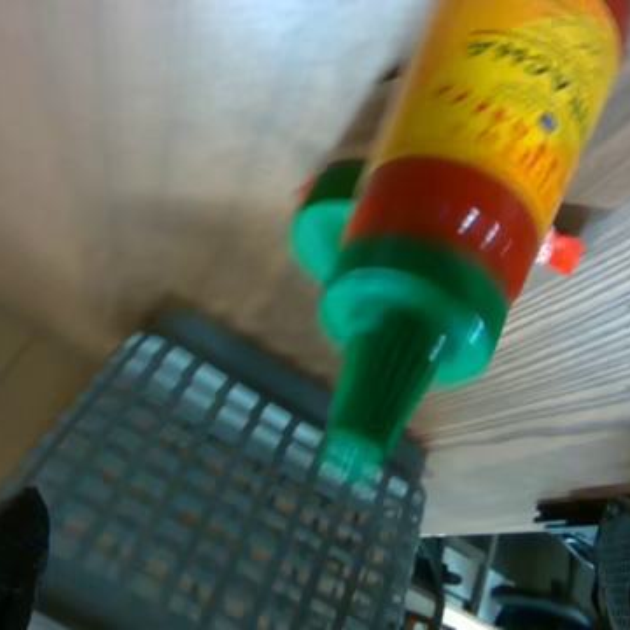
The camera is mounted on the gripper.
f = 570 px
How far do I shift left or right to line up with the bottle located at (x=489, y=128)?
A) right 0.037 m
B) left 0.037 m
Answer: A)
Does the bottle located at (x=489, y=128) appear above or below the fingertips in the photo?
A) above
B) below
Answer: A)
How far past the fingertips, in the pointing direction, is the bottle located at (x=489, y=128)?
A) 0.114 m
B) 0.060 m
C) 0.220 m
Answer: B)
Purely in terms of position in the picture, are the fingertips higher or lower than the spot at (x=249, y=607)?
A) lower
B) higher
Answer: B)
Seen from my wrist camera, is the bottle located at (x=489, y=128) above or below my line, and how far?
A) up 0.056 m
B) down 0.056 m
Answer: A)
